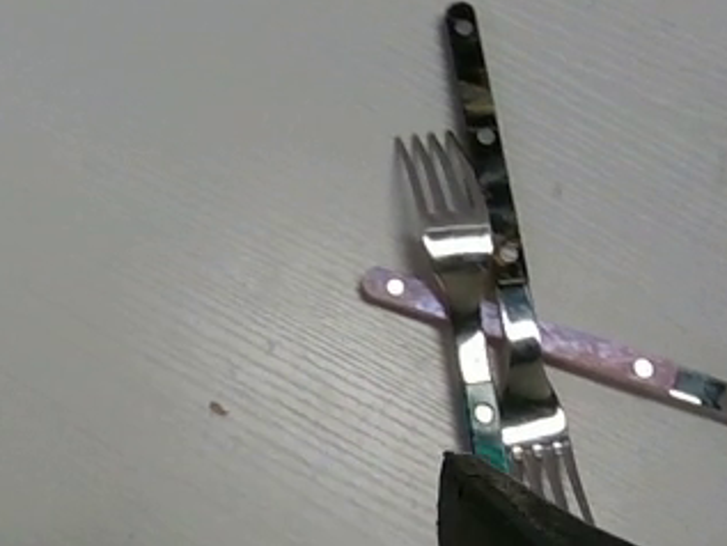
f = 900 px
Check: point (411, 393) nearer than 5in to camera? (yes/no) No
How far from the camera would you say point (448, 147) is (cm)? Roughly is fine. About 36cm from the camera.
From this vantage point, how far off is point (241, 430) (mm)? Somewhere near 318mm.
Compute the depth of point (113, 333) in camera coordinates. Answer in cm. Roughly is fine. The camera is 32cm from point (113, 333).
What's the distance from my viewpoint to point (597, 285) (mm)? Around 353mm.
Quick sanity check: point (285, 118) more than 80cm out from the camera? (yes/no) No
